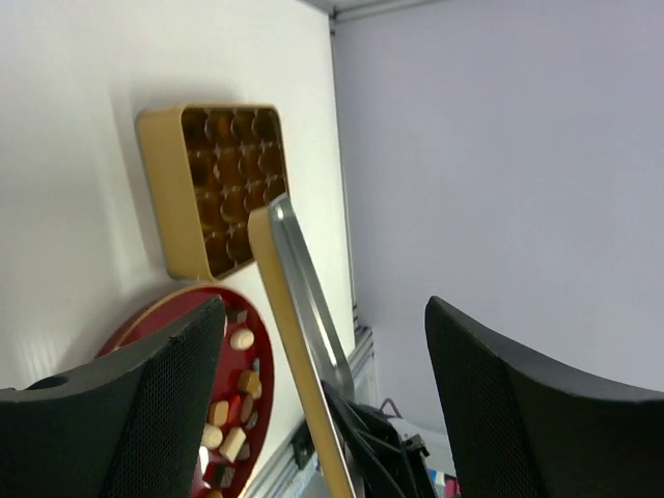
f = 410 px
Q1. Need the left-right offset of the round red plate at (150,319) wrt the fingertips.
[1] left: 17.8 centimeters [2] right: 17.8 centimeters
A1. [1] left: 17.8 centimeters

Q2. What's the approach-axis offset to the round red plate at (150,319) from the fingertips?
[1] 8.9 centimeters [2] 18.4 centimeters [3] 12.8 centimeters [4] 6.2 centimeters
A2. [3] 12.8 centimeters

